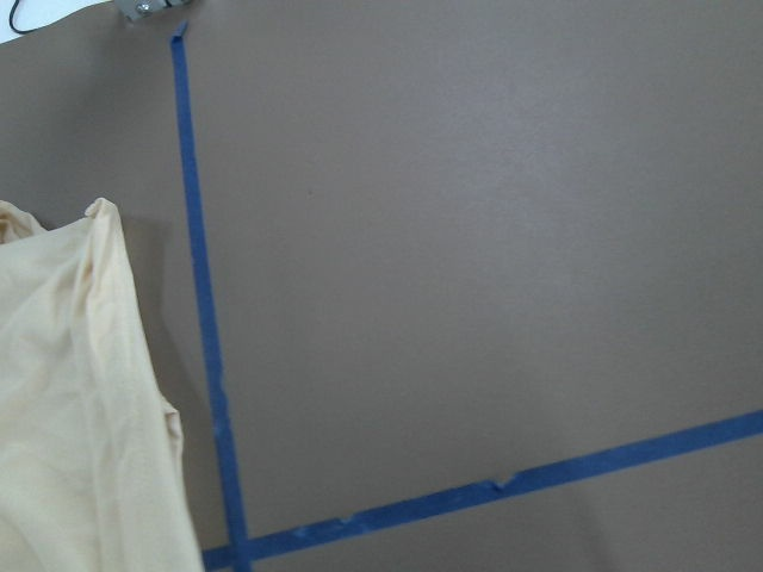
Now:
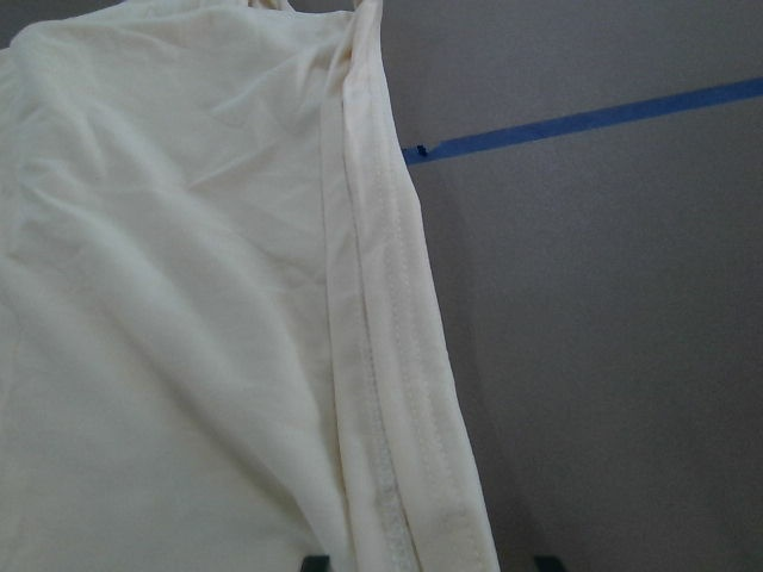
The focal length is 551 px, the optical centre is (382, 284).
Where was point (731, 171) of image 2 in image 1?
out of view
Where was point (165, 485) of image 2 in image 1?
out of view
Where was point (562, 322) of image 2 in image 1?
out of view
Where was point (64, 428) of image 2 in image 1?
out of view
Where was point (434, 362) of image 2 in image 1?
out of view
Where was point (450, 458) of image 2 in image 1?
out of view
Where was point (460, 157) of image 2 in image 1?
[533, 493]
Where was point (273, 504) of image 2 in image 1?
out of view
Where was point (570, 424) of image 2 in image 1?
out of view
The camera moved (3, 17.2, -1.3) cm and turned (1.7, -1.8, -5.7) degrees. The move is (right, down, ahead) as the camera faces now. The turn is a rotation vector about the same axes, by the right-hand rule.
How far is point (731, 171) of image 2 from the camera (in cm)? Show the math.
Same point in image 1: out of view, so can't triangulate
Estimated depth ≈ 23.9 cm
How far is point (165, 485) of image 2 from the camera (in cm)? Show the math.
Same point in image 1: out of view, so can't triangulate
Estimated depth ≈ 20.9 cm
